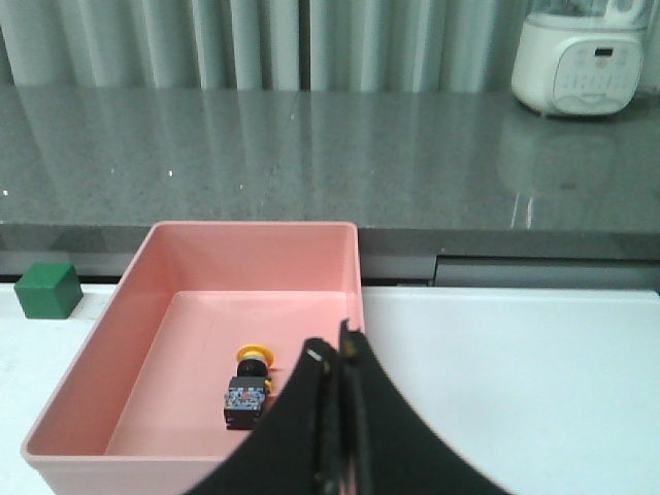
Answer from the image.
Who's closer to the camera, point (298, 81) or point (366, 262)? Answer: point (366, 262)
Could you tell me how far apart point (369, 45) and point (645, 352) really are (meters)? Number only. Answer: 0.805
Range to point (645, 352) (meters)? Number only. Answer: 0.569
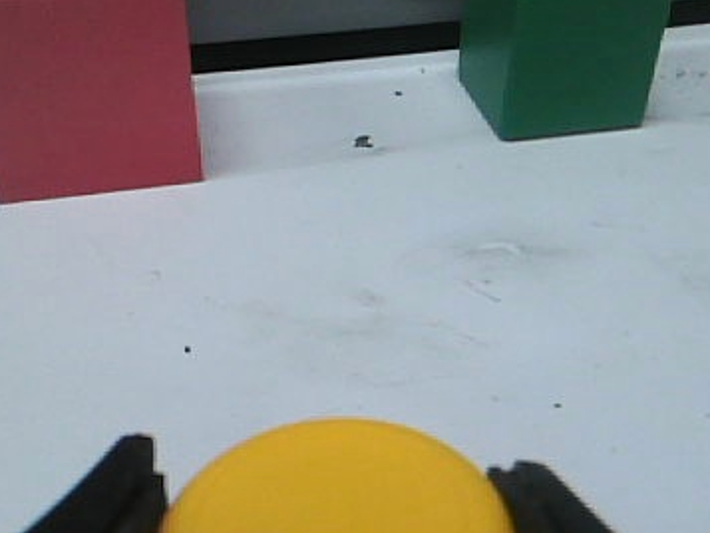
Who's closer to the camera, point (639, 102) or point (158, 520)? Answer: point (158, 520)
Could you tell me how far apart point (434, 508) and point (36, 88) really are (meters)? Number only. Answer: 0.201
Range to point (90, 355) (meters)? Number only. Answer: 0.232
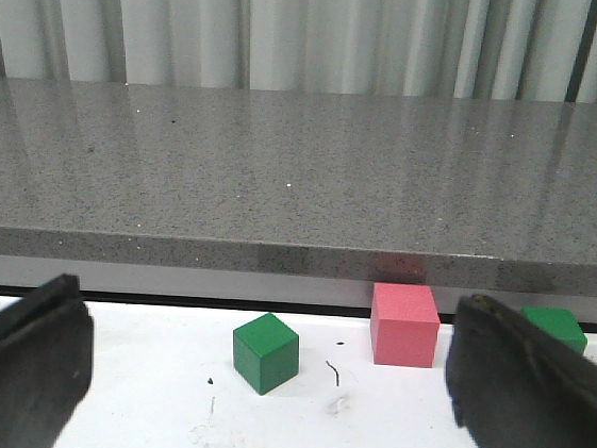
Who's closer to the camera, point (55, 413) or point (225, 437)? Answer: point (55, 413)
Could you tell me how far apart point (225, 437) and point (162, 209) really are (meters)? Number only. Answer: 0.287
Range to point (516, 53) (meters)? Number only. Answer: 1.081
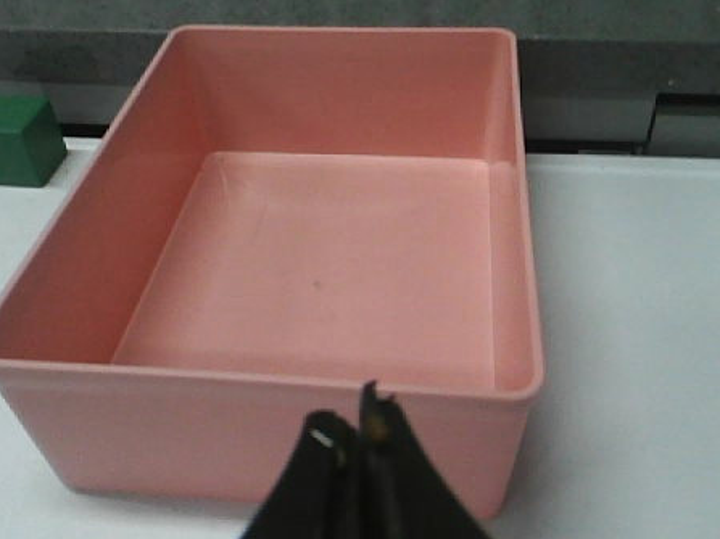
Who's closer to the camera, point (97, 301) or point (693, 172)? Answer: point (97, 301)
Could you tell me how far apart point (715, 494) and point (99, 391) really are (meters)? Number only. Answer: 0.291
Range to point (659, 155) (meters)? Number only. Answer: 0.613
